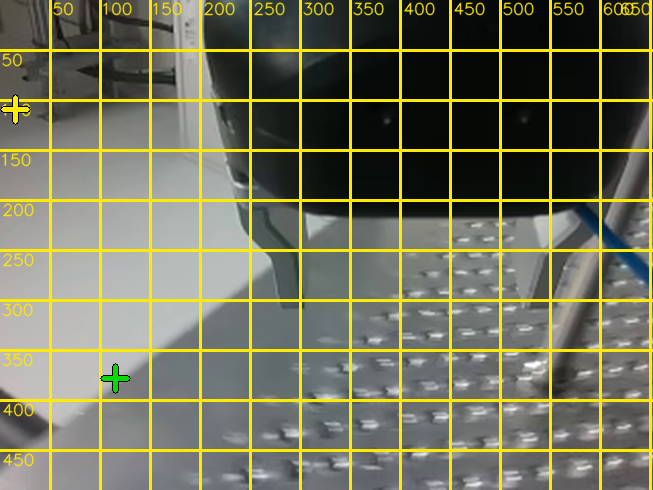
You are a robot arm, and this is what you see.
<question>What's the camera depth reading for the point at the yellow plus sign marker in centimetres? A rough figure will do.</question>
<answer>About 187 cm</answer>
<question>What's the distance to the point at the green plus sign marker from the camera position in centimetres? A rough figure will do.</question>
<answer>About 109 cm</answer>
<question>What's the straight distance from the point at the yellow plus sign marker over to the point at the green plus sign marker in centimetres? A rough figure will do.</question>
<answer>About 113 cm</answer>
